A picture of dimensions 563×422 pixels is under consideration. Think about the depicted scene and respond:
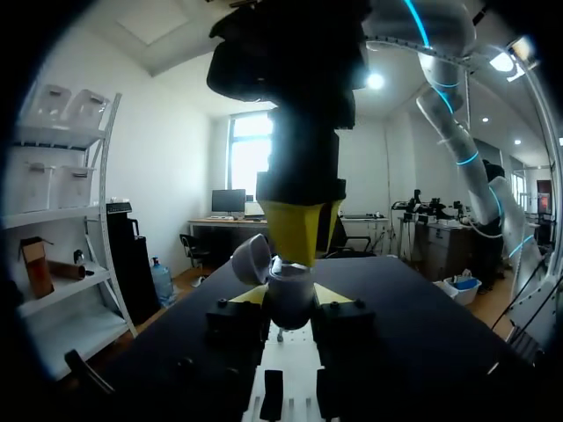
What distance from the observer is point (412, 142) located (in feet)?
6.69

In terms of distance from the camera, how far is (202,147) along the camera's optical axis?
8.215 feet

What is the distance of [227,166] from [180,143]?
0.91m

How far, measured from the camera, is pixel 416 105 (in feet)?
6.07

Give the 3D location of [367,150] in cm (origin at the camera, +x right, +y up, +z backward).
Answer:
(116.6, 97.3, -250.6)

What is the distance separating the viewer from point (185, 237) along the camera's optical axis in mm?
1720

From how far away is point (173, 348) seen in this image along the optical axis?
200mm

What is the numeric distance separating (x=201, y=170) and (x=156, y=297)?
76.23 inches

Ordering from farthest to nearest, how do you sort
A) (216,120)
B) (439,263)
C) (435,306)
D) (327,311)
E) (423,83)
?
(216,120) > (423,83) > (439,263) > (435,306) > (327,311)

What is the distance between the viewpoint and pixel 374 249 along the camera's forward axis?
2.31 metres

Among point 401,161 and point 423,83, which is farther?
point 401,161

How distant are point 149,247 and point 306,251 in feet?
7.15

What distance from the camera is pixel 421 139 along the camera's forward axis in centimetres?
197.2

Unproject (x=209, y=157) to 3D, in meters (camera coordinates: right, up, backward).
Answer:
(-1.315, 0.942, -2.738)

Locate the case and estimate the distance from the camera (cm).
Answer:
(292, 306), 9.3 cm

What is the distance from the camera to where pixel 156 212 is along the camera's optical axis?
1.70 metres

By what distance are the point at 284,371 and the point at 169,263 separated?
90.88 inches

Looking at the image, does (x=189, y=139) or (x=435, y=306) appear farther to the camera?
(x=189, y=139)
